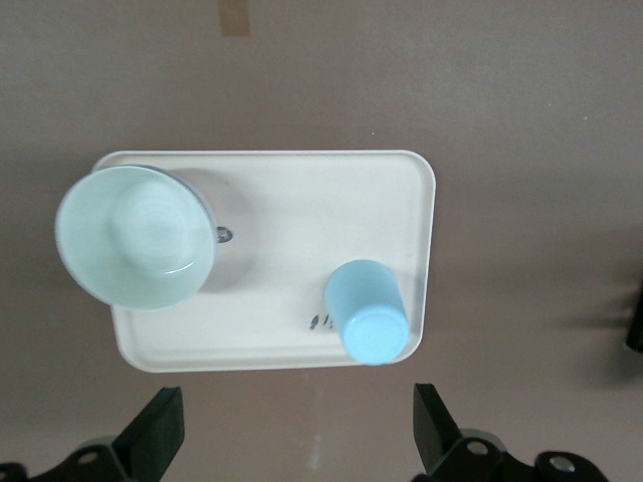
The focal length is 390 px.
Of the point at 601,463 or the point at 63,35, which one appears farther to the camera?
the point at 601,463

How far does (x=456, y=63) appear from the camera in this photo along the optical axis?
0.334 m

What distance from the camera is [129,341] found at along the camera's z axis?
1.276 ft

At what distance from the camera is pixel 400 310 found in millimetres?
309

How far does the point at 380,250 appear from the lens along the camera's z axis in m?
0.380

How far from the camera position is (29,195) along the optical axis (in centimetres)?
34.1

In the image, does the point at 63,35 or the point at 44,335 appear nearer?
the point at 63,35

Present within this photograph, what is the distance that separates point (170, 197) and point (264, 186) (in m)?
0.081

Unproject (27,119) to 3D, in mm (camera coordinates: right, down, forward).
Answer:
(-248, -105, 322)

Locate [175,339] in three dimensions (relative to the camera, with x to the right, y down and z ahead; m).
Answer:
(-0.151, 0.096, 0.393)

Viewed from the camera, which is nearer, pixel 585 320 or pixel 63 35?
pixel 63 35

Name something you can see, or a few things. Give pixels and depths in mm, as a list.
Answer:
- blue cup [369, 323]: 304 mm

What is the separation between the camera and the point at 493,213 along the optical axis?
0.380 m

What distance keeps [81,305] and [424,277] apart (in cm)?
33.8

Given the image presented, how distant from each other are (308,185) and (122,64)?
182 mm

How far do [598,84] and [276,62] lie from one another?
289 millimetres

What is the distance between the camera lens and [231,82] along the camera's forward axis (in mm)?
325

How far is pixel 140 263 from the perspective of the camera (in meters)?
0.348
